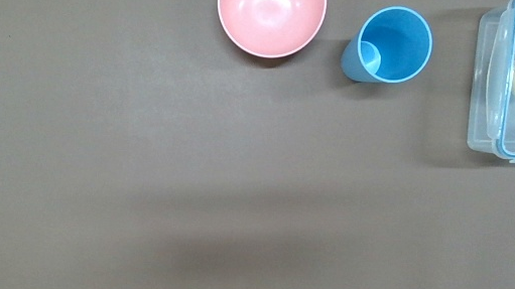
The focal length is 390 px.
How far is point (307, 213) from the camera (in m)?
0.565
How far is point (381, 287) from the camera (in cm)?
57.5
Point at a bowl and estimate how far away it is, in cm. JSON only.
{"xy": [271, 2], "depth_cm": 52.3}
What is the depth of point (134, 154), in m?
0.560
